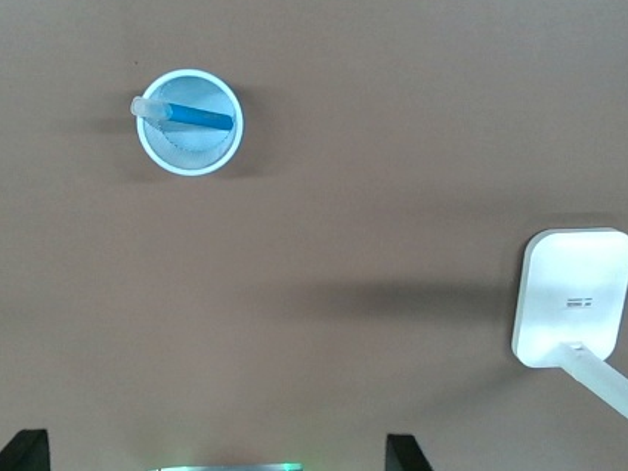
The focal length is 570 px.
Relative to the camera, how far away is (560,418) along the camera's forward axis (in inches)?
29.53

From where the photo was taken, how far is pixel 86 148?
1.856ft

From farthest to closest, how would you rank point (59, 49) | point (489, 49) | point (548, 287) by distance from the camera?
point (548, 287), point (489, 49), point (59, 49)

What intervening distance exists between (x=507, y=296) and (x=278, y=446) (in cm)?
33.1

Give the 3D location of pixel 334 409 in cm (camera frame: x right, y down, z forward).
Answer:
(2.4, 21.4, 70.3)

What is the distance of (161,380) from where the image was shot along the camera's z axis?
2.163 ft

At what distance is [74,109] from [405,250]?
381 mm

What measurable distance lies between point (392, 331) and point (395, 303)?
0.036m

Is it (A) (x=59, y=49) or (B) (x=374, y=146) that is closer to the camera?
(A) (x=59, y=49)

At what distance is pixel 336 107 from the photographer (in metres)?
0.588

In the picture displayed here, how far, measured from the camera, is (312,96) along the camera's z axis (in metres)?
0.582

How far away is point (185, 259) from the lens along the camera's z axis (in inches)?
24.30

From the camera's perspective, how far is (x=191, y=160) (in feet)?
1.762

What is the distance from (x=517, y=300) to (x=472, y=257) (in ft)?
0.263

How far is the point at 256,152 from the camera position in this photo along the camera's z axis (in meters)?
0.592

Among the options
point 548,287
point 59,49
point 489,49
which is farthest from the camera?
point 548,287

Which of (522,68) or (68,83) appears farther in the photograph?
(522,68)

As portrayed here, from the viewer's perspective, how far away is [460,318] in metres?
0.685

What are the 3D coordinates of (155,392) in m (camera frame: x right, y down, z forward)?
(-0.188, 0.186, 0.663)

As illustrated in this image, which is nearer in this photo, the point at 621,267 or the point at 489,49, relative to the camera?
the point at 489,49

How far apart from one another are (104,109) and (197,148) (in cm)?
10.0

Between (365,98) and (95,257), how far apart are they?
333 mm

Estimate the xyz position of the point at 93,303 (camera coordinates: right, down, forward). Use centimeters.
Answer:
(-24.6, 7.6, 61.8)
